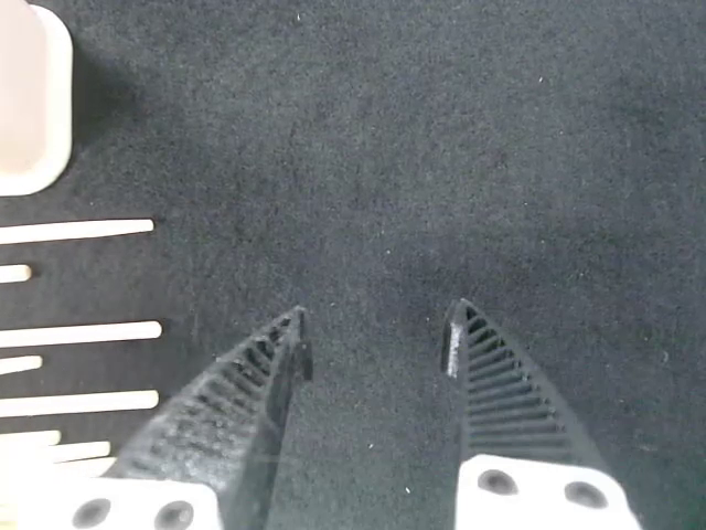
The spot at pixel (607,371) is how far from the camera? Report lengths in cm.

17.0 cm

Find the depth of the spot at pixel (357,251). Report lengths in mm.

177 mm

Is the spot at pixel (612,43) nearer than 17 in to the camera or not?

yep

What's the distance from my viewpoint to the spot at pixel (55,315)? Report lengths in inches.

7.0 in

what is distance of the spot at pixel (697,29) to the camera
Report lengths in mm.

184 mm

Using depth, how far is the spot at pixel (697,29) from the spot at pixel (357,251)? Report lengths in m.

0.150 m

